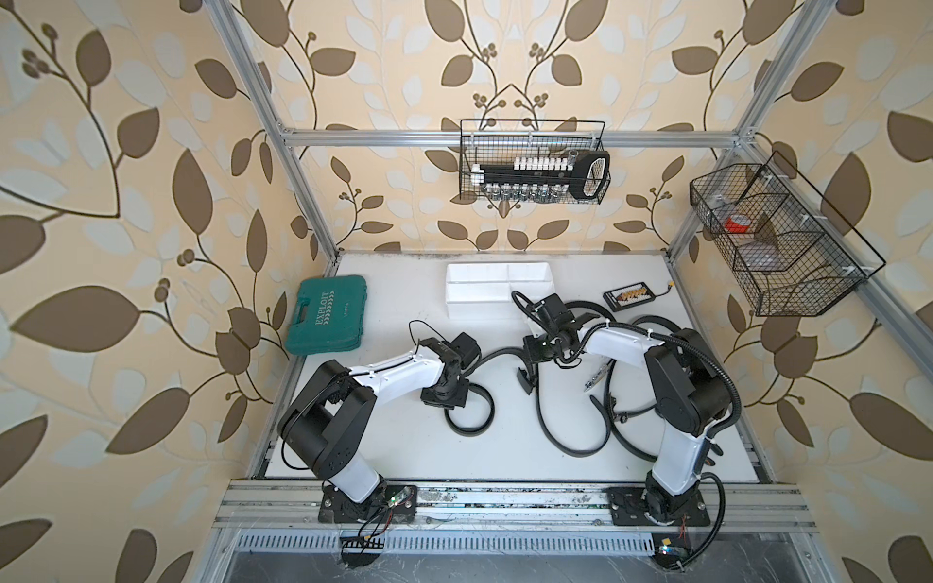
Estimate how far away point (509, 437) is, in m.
0.85
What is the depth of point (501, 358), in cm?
97.7
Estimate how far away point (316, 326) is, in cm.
98.9
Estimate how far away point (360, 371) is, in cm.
50.7
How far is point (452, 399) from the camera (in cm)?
79.3
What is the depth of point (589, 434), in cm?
85.0
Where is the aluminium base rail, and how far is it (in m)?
(443, 508), 0.765 m
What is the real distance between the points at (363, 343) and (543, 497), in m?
0.61
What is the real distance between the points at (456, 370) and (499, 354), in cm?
31.6
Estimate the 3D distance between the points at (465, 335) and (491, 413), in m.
0.23
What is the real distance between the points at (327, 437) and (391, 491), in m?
0.40
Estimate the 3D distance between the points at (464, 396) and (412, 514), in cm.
25.7
